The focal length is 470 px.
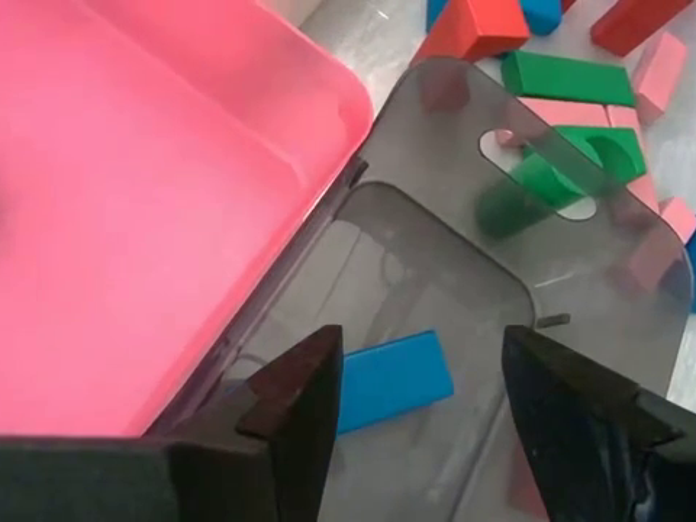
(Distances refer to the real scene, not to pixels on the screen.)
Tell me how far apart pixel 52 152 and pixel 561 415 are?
21.1 centimetres

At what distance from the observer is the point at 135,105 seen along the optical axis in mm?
214

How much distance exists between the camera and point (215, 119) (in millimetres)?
224

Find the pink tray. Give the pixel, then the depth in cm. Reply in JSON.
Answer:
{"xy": [116, 218], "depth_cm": 19.9}

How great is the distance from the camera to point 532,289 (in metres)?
0.248

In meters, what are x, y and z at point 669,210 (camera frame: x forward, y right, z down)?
(0.282, 0.200, -0.031)

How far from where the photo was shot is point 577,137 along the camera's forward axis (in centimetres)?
25.3

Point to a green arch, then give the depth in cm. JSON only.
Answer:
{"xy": [608, 150], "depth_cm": 26.3}

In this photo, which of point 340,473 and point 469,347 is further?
point 469,347

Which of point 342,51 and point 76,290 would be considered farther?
point 342,51

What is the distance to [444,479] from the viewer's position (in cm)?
21.1

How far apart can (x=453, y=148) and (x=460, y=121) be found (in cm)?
1.8

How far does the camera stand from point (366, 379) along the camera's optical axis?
7.45 inches

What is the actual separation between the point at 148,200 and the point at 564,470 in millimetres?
187

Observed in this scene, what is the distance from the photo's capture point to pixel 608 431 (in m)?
0.062

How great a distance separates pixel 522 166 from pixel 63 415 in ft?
0.675

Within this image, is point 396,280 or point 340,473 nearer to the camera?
point 340,473

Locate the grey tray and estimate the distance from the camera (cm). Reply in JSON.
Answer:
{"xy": [477, 306], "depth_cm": 23.9}

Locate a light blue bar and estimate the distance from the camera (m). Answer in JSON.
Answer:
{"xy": [390, 383], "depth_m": 0.191}

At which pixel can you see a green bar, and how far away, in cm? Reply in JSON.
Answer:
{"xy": [567, 76], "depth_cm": 28.6}

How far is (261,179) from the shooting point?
22.3 cm

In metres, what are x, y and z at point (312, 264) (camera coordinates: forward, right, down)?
(0.220, -0.016, 0.002)
